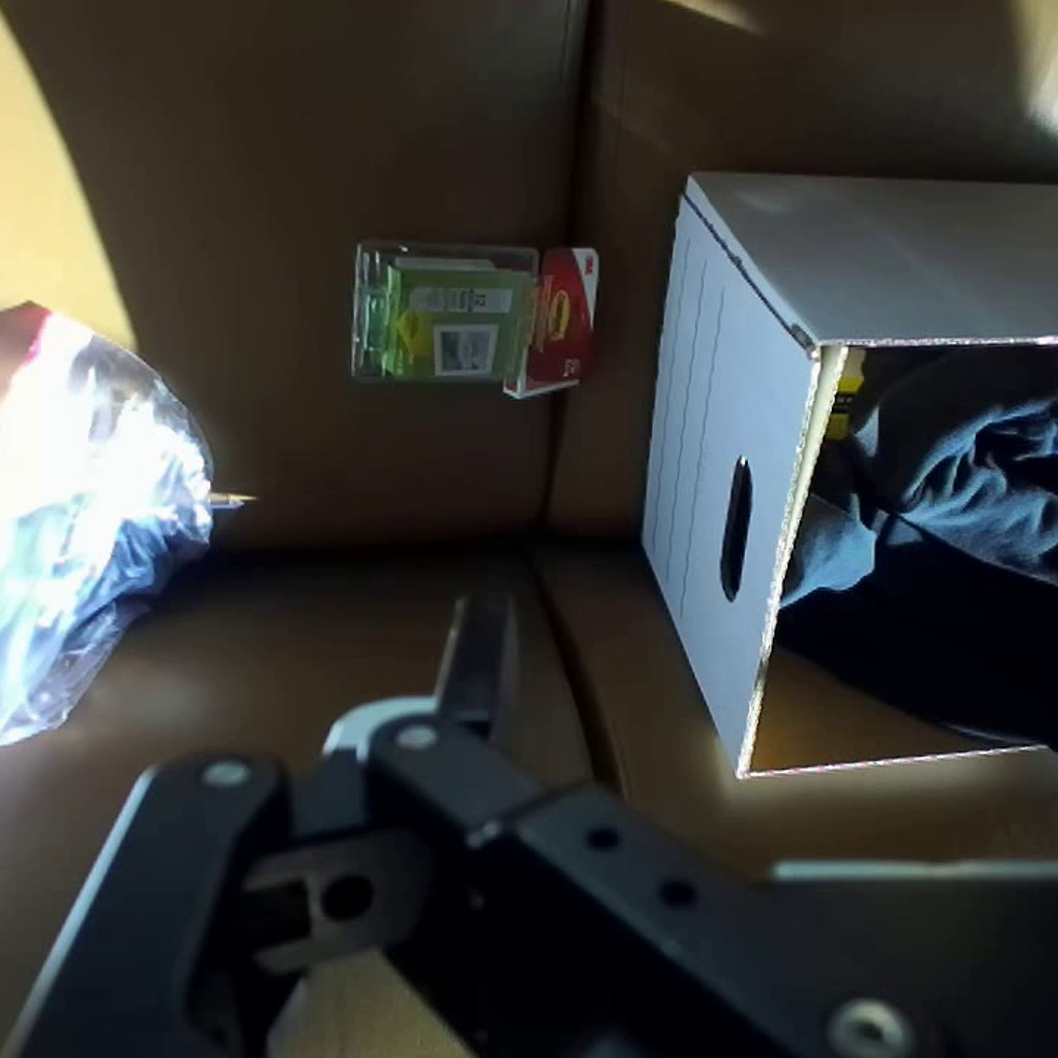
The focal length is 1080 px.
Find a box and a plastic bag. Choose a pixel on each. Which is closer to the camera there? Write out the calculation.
Box: pixel (830, 266), depth ≈ 62.4 cm
Plastic bag: pixel (93, 516), depth ≈ 69.1 cm
Compare the depths: 62.4 < 69.1
Answer: box
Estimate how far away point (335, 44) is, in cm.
64.2
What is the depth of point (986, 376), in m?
0.645
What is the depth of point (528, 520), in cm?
92.0
